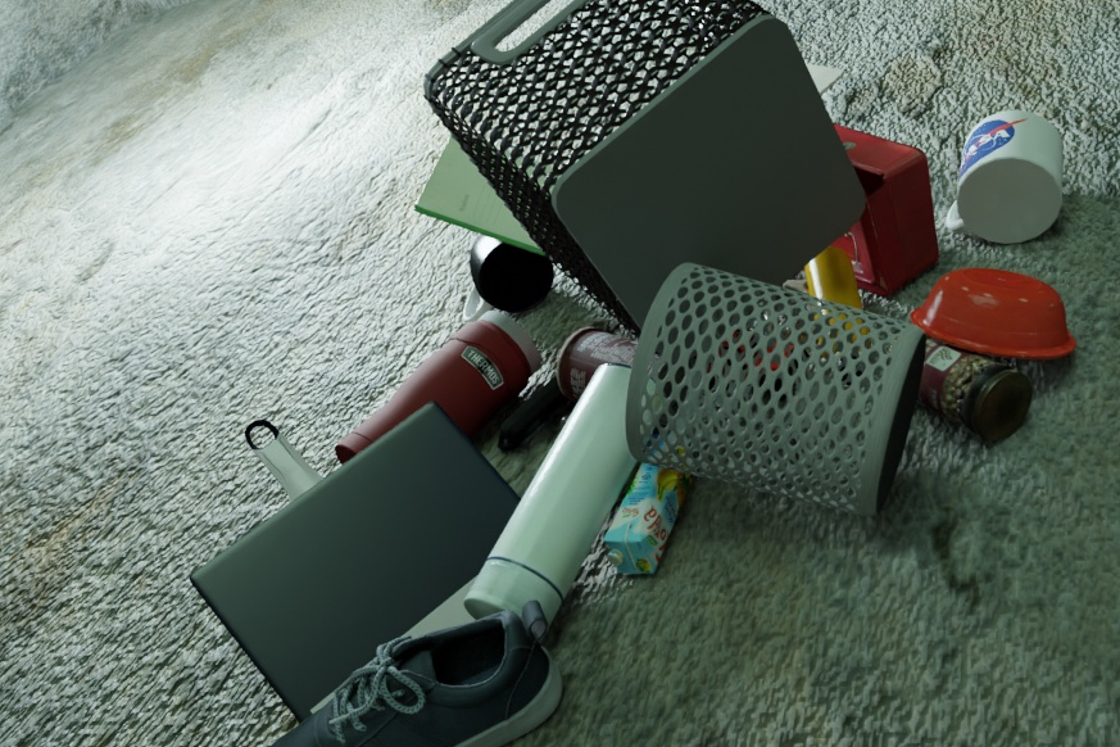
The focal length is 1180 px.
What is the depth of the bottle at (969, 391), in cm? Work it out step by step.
Opposite edges: (920, 380), (1028, 412)
Physical size across the line of sight ≈ 8.7 cm
Apparent size = √((1028 - 920)² + (412 - 380)²) = 113 px
Distance from the camera = focal length × physical size / apparent size = 1180 × 8.7 / 113 = 90.8 cm
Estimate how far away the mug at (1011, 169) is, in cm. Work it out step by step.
Opposite edges: (1006, 110), (1005, 244)
Physical size across the line of sight ≈ 12.5 cm
Apparent size = √((1006 - 1005)² + (244 - 110)²) = 134 px
Distance from the camera = focal length × physical size / apparent size = 1180 × 12.5 / 134 = 110.1 cm
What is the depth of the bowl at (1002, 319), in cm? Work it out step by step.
Opposite edges: (910, 315), (1075, 348)
Physical size across the line of sight ≈ 13.4 cm
Apparent size = √((1075 - 910)² + (348 - 315)²) = 168 px
Distance from the camera = focal length × physical size / apparent size = 1180 × 13.4 / 168 = 94.1 cm
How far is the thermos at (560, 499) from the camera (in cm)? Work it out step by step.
Opposite edges: (625, 366), (480, 618)
Physical size across the line of sight ≈ 22.5 cm
Apparent size = √((625 - 480)² + (618 - 366)²) = 291 px
Distance from the camera = focal length × physical size / apparent size = 1180 × 22.5 / 291 = 91.2 cm
